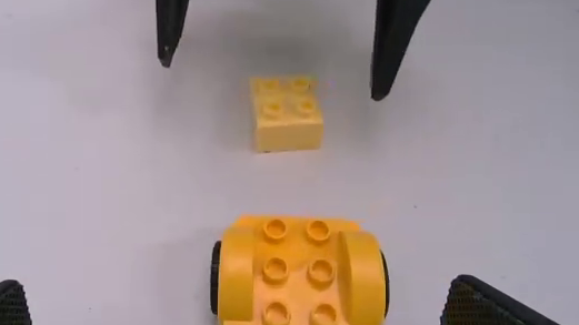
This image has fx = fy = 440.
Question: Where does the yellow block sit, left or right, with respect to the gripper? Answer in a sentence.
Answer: The answer is right.

